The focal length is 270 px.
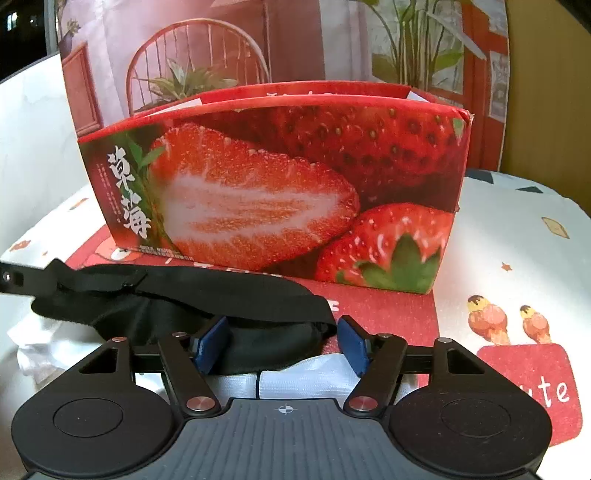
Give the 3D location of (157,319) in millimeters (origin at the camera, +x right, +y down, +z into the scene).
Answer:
(-71, 34, 141)

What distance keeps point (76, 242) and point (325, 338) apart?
0.35 meters

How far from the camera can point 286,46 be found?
0.43 m

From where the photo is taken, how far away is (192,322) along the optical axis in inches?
5.55

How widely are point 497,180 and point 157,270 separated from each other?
492 millimetres

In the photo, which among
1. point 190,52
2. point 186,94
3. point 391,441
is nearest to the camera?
point 391,441

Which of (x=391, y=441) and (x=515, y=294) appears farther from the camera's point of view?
(x=515, y=294)

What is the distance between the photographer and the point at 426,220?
147mm

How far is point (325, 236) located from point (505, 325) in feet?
0.49

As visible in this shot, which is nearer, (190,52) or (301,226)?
(301,226)

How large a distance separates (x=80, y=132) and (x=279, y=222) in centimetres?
94.7

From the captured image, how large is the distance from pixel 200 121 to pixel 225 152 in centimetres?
2.6

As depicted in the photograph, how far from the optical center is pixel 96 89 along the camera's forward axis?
565 mm

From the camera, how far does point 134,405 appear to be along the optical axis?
0.05m

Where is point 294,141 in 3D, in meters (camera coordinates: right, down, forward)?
(0.006, -0.065, 0.142)

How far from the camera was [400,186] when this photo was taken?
0.14 metres

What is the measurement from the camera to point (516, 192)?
30.5 centimetres

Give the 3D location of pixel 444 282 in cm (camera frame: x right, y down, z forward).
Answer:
(12.6, 1.8, 19.0)

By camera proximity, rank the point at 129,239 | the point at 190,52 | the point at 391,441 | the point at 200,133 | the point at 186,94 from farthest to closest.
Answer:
the point at 186,94
the point at 190,52
the point at 129,239
the point at 200,133
the point at 391,441

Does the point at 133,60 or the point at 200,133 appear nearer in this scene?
the point at 200,133

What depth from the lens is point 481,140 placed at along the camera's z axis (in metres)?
0.43

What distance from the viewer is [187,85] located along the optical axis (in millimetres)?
528

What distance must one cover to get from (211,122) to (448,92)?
1.663 ft
